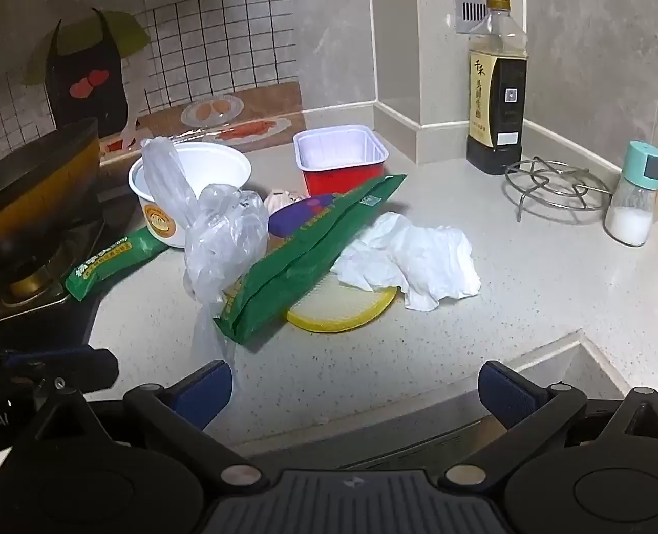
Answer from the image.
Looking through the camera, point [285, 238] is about 14.7 inches away.
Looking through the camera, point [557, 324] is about 10.9 inches away.
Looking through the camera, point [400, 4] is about 19.0 inches away.
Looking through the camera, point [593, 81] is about 15.0 inches away.
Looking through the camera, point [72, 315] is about 13.7 inches away.
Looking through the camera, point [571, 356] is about 10.2 inches away.
